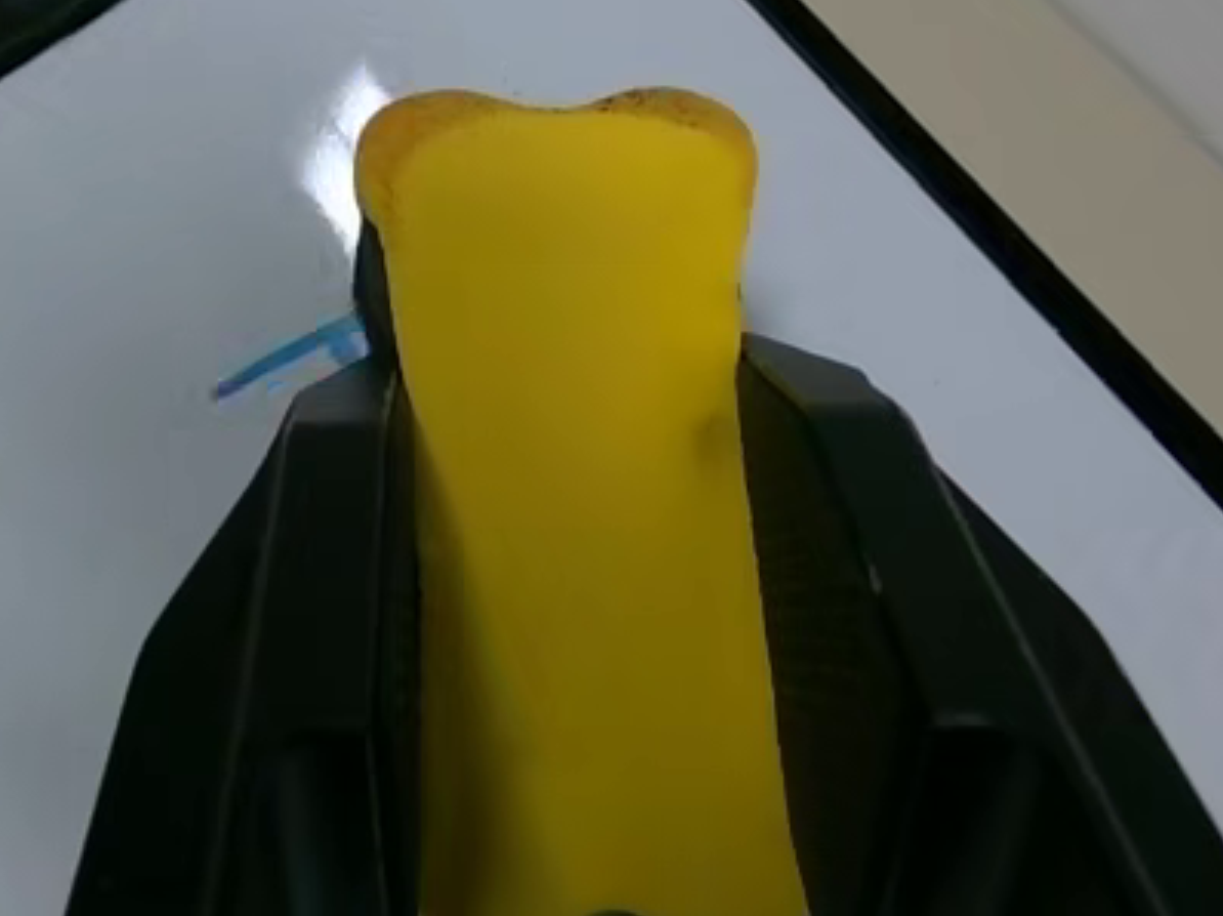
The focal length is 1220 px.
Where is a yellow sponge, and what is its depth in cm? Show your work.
Pixel: (563, 468)
Edges: (552, 110), (604, 913)
Size in the image = √((604 − 552)² + (913 − 110)²) = 805 px
Actual size ≈ 6.1 cm
Distance from the camera = focal length × actual size / size in the image = 1220 × 6.1 / 805 = 9.2 cm
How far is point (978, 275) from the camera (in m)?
0.144
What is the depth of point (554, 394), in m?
0.093
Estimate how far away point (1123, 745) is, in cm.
6.3
